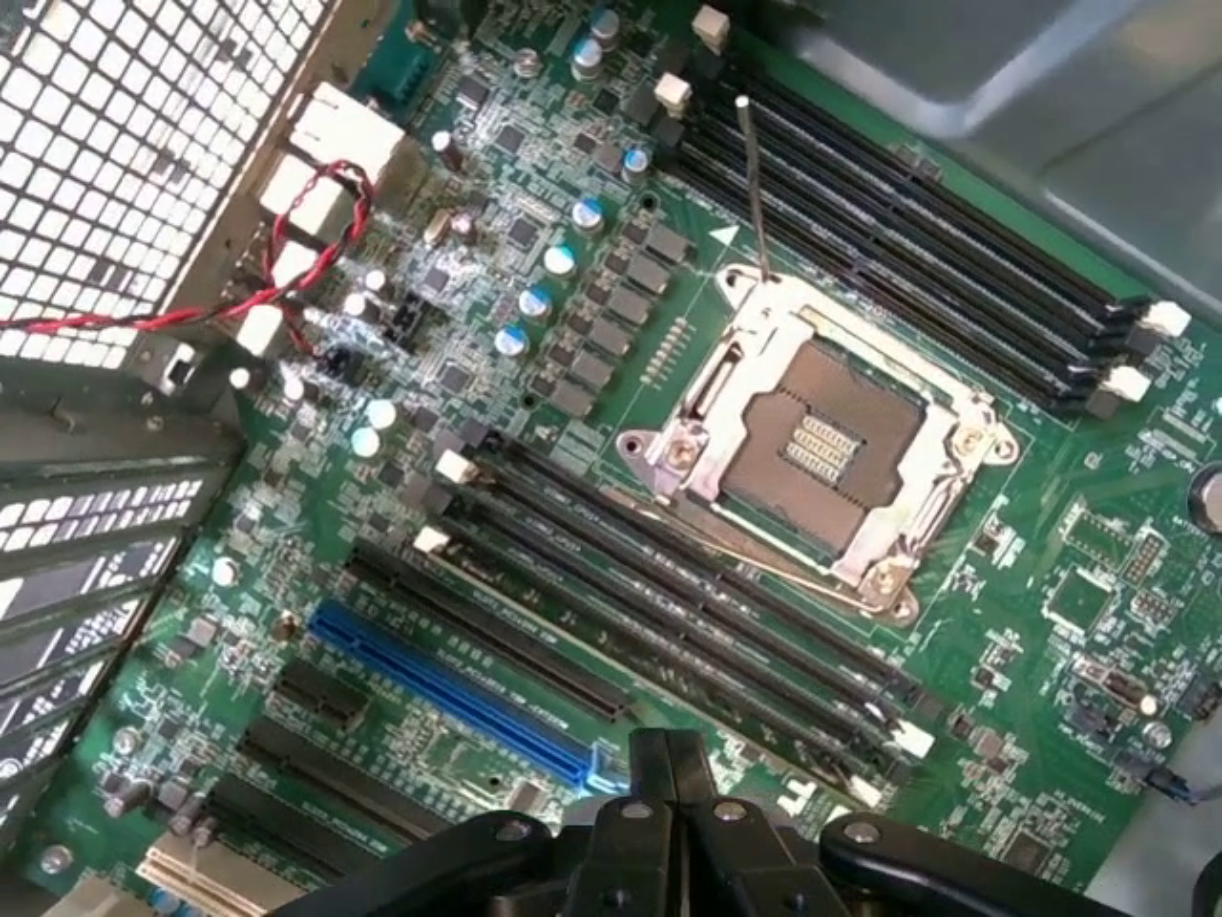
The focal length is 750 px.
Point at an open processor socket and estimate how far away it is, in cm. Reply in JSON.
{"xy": [823, 449], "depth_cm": 22.0}
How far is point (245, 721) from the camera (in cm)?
22.2
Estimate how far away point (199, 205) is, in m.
0.17
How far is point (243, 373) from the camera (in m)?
0.20
